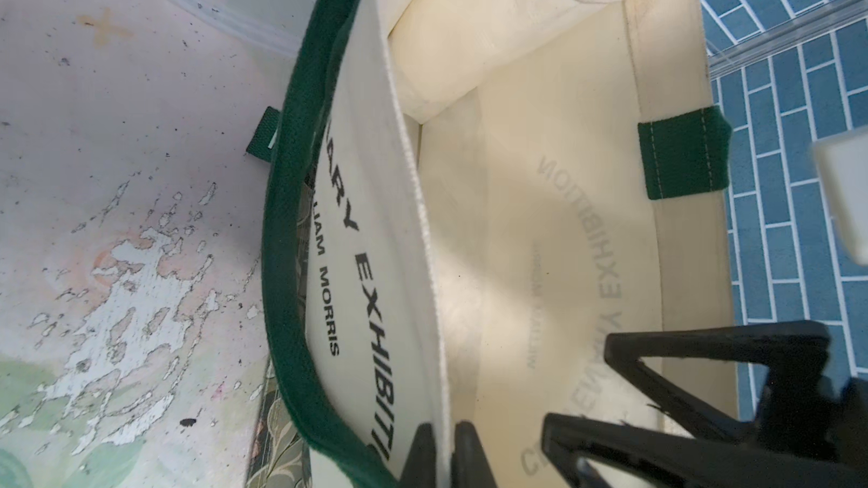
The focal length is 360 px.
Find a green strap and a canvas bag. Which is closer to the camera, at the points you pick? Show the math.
Green strap: at (685, 143), depth ~ 18.0 cm
Canvas bag: at (520, 226), depth ~ 24.7 cm
Depths: 18.0 < 24.7
Answer: green strap
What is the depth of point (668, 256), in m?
0.195
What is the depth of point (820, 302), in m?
0.594
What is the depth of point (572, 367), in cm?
21.8
